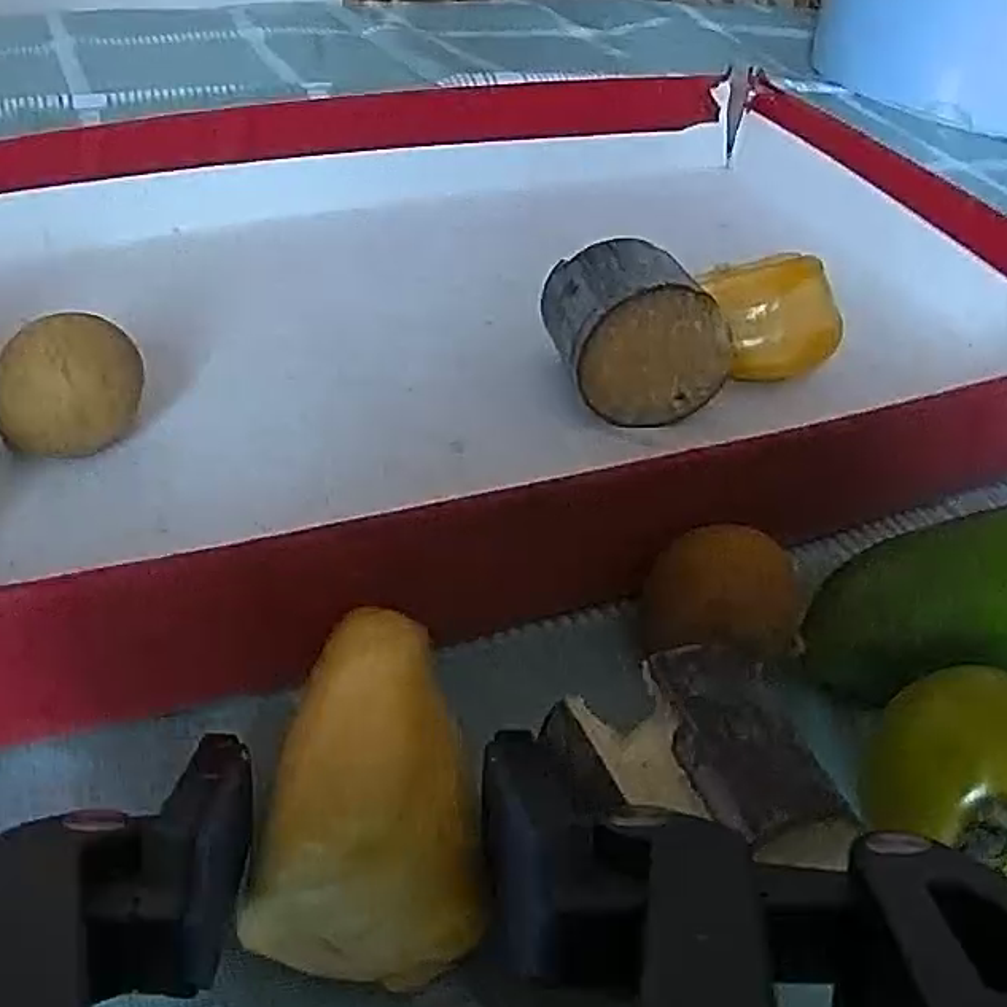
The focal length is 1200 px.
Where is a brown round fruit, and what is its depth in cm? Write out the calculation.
Pixel: (719, 589)
Opposite edges: (641, 590), (799, 590)
Size in pixels = 799 - 641 = 158 px
Actual size ≈ 2.7 cm
Distance = focal length × actual size / size in pixels = 1200 × 2.7 / 158 = 20.5 cm
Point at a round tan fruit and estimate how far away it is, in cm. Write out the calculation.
Pixel: (66, 384)
Opposite edges: (66, 312), (66, 458)
Size in pixels = 458 - 312 = 146 px
Actual size ≈ 2.9 cm
Distance = focal length × actual size / size in pixels = 1200 × 2.9 / 146 = 23.8 cm
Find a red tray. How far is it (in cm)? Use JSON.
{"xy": [218, 598], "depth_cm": 17.2}
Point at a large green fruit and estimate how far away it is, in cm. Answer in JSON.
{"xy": [982, 598], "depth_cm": 18.0}
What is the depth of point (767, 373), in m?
0.27
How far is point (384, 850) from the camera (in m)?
0.13
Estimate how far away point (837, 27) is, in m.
0.56
